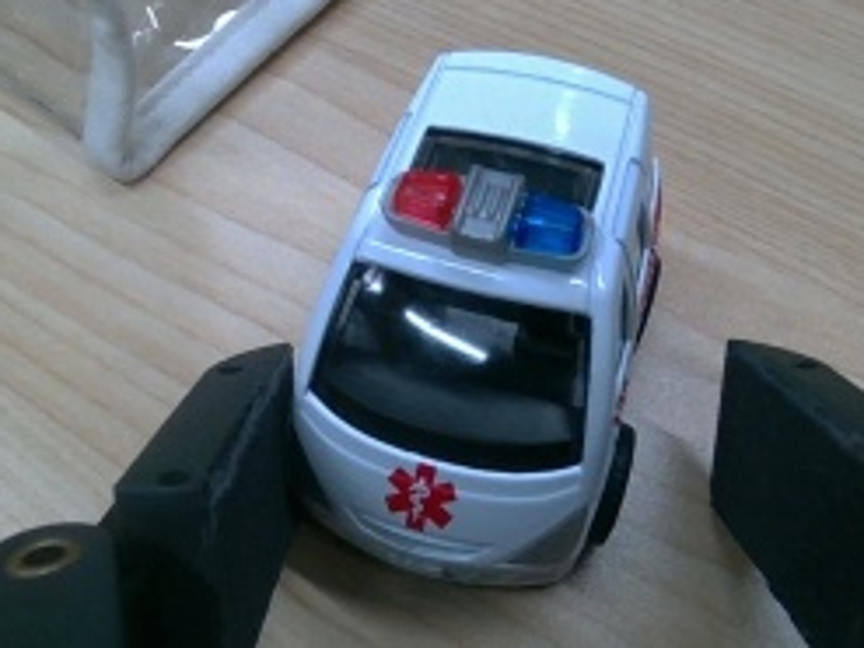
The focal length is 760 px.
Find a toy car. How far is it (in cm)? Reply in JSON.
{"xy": [463, 366], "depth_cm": 7.8}
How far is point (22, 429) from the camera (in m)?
0.11
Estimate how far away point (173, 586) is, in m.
0.06
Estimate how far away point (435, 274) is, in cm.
7.9
